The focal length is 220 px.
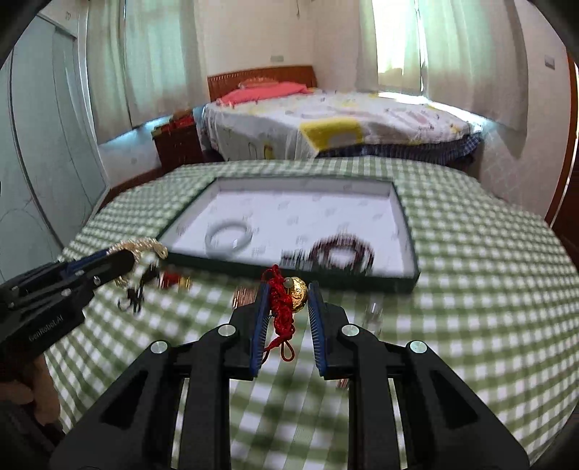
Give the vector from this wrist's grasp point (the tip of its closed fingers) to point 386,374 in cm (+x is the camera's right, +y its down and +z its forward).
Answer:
(2.9, 0.7, -7.6)

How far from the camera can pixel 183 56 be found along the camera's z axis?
160.0 centimetres

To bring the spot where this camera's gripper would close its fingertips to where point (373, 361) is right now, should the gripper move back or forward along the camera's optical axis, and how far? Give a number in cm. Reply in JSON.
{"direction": "back", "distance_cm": 7.0}

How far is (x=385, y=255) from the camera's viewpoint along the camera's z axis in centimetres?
25.4

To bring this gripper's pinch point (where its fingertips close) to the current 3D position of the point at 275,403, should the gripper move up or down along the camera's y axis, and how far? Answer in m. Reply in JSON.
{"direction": "down", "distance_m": 0.099}

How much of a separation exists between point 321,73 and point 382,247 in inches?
113.41

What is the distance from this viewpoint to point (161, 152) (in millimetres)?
1821

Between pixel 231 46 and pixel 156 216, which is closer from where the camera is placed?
pixel 156 216

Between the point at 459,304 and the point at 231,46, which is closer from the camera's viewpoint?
the point at 459,304

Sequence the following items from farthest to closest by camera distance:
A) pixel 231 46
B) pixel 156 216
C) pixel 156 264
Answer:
1. pixel 231 46
2. pixel 156 216
3. pixel 156 264

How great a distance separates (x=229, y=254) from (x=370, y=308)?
18.3cm

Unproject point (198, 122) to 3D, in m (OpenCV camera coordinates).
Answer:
(-1.008, -1.228, 2.111)

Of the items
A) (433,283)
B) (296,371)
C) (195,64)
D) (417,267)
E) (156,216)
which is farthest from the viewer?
(195,64)

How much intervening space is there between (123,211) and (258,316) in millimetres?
550

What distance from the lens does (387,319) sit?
190 millimetres

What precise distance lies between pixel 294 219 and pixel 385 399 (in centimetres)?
29.4

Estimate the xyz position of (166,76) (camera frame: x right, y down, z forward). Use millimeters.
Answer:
(-1294, -1656, 1645)

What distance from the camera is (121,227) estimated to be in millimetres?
383

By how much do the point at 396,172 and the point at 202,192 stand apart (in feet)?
1.410

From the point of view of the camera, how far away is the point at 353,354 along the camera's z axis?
0.067 metres

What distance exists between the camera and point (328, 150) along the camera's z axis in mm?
629

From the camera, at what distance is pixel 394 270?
0.234 metres

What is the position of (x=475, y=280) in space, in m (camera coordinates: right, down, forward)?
(0.230, 0.058, 0.199)

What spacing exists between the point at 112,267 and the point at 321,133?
614 mm

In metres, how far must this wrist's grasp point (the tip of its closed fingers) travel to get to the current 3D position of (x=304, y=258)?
0.137

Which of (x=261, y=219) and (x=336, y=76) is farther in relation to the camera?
(x=336, y=76)

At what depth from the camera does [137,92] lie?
1543mm
